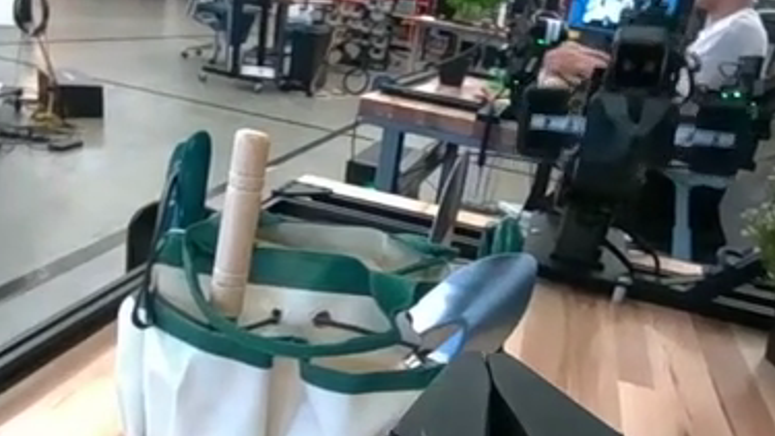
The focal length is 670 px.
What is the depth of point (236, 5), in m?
5.235
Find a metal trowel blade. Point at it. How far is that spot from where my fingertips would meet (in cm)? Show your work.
Where the fingertips would meet: pixel (482, 394), depth ≈ 11.0 cm
Metal trowel blade: pixel (472, 304), depth ≈ 36.0 cm
Forward = object depth - fingertip depth = 36.0 - 11.0 = 25.0 cm
Right of the fingertips ≈ 1.8 cm
Down from the fingertips ≈ -0.4 cm
Distance = √(forward² + right² + down²) = √(25.0² + 1.8² + (-0.4)²) = 25.1 cm
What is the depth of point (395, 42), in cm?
505.7
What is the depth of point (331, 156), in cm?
418.5
